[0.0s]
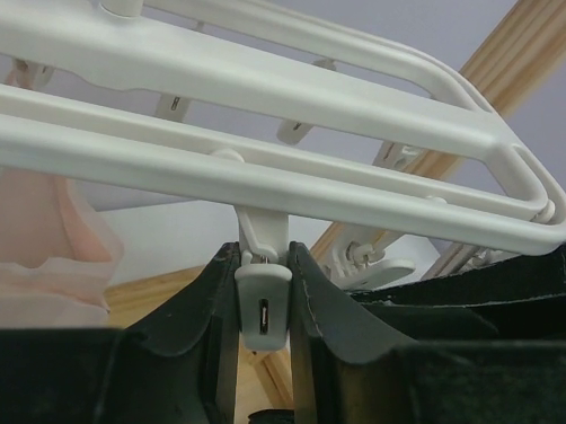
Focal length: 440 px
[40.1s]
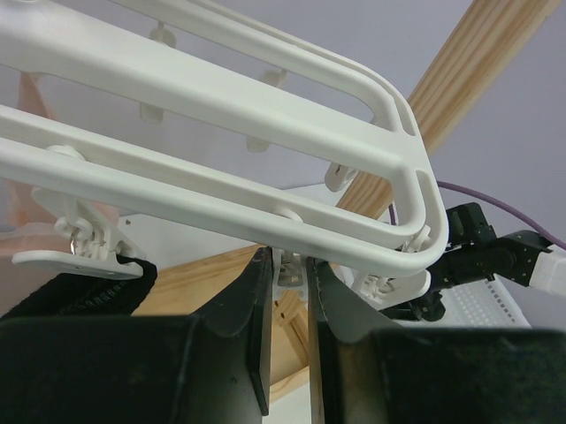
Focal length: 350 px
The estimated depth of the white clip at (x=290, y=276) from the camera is 13.9 cm.
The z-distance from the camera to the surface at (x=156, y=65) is 13.2 cm.
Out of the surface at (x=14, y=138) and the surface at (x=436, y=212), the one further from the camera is the surface at (x=436, y=212).
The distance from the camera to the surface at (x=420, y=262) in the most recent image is 12.4 cm.
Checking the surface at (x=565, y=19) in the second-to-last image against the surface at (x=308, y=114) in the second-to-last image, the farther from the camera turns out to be the surface at (x=565, y=19) in the second-to-last image.
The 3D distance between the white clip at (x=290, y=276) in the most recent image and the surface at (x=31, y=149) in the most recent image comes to 9.4 cm.
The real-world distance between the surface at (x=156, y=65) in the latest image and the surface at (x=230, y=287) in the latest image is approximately 9.2 cm.
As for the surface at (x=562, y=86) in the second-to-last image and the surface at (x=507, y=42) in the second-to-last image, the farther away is the surface at (x=562, y=86) in the second-to-last image.
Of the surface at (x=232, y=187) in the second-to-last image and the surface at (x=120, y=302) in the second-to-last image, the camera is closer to the surface at (x=232, y=187) in the second-to-last image.
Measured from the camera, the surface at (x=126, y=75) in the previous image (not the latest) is 12.9 cm away.
